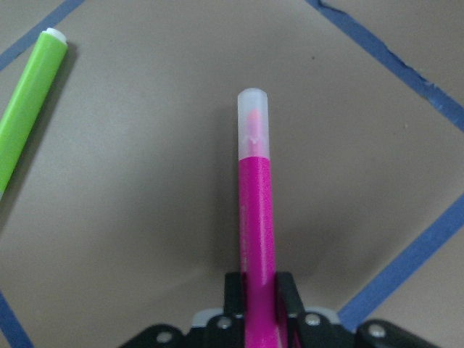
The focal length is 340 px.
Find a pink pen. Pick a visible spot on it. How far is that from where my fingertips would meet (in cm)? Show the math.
Where the fingertips would meet: at (258, 295), depth: about 16.0 cm
Pink pen: at (255, 193), depth: about 15.7 cm
Ahead = object depth - fingertip depth = 15.7 - 16.0 = -0.3 cm
Right of the fingertips: about -0.1 cm
Down from the fingertips: about -4.8 cm
Straight-line distance = sqrt(ahead^2 + right^2 + down^2) = sqrt((-0.3)^2 + (-0.1)^2 + (-4.8)^2) = 4.8 cm
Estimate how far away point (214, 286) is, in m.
0.17
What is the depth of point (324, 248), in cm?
16.2
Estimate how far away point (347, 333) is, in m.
0.11
